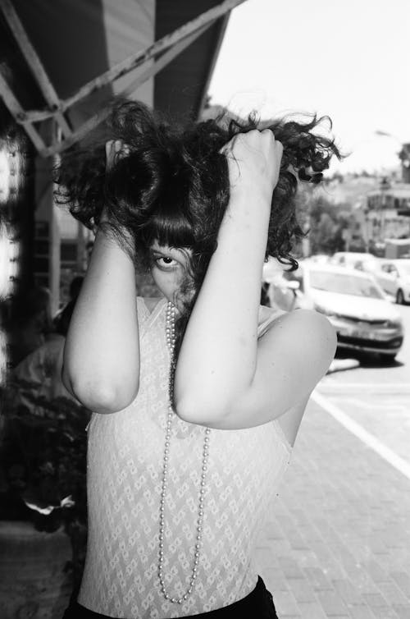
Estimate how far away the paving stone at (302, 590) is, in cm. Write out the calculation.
Edge pixels: (288, 589), (314, 589)
Physical size ≈ 15.4 cm
Size in pixels = 314 - 288 = 26 px
Focal length ≈ 610 px
Depth = focal length · physical size / size in pixels = 610 · 15.4 / 26 = 361.3 cm
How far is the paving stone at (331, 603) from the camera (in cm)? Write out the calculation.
Edge pixels: (320, 607), (346, 607)
Physical size ≈ 14.8 cm
Size in pixels = 346 - 320 = 26 px
Depth = focal length · physical size / size in pixels = 610 · 14.8 / 26 = 347.2 cm
